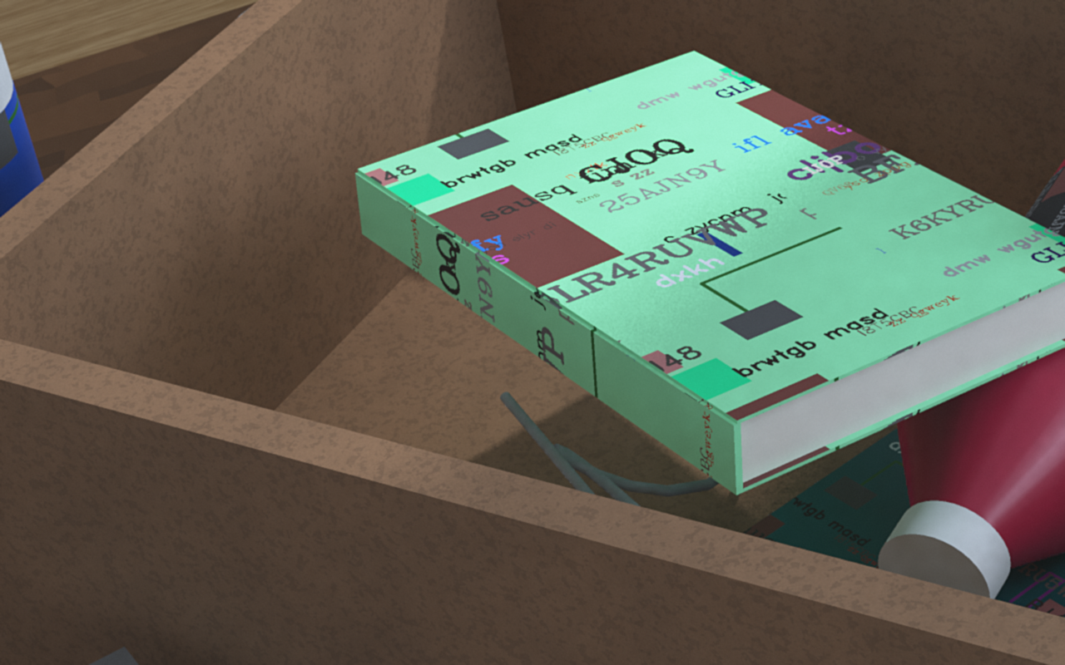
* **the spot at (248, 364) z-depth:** 81.2 cm
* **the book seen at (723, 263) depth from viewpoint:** 66.9 cm
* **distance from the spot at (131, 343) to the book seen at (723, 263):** 19.0 cm
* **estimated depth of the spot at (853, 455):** 76.8 cm
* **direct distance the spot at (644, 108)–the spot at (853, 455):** 11.9 cm
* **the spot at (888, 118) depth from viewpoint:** 83.6 cm
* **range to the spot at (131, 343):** 76.1 cm
